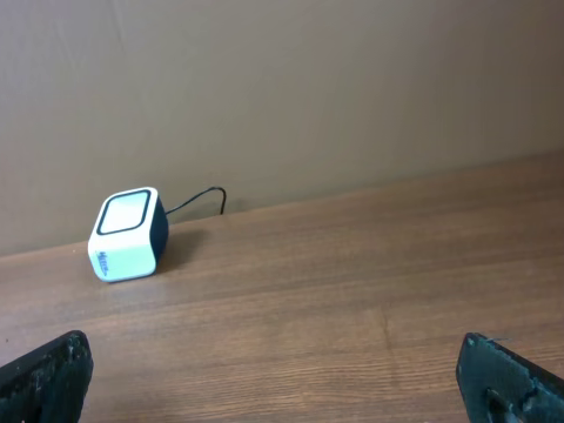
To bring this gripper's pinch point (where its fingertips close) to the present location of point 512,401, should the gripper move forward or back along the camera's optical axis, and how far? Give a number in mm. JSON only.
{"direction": "back", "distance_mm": 20}

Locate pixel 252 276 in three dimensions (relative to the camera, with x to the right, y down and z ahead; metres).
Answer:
(-0.037, 0.079, 0.464)

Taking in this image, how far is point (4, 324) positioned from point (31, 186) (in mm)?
269

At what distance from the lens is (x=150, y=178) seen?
0.65 meters

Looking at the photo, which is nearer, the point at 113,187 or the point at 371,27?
the point at 371,27

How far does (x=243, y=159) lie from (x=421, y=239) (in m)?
0.31

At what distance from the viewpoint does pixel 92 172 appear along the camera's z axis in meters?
0.64

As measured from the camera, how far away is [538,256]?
1.273ft

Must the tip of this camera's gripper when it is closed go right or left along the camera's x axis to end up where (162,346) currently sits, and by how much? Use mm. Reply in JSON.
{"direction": "left", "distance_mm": 120}

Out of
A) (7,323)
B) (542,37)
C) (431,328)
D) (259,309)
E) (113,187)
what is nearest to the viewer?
(431,328)

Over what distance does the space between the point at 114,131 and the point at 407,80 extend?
1.522ft

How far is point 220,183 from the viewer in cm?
64.7

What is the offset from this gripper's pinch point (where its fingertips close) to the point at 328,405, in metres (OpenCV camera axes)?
(0.037, 0.112, 0.192)

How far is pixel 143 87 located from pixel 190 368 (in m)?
0.43

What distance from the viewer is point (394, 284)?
39.7 centimetres

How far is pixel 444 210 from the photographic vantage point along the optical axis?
0.51m

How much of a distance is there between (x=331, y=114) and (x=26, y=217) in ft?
1.88

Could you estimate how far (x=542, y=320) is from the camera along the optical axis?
0.32m

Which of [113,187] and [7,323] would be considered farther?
[113,187]

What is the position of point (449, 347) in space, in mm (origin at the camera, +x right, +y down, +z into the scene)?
(137, 111, 313)

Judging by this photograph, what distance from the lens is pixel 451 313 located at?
345 millimetres

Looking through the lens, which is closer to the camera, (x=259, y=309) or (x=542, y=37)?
(x=259, y=309)

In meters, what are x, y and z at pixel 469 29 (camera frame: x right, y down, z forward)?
(0.264, -0.256, 0.538)

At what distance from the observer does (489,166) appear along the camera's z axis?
0.60m

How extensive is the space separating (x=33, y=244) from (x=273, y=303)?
0.55m

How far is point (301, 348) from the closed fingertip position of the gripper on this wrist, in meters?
0.27

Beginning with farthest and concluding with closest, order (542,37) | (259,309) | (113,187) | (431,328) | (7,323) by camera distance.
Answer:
(113,187) > (542,37) > (7,323) > (259,309) > (431,328)
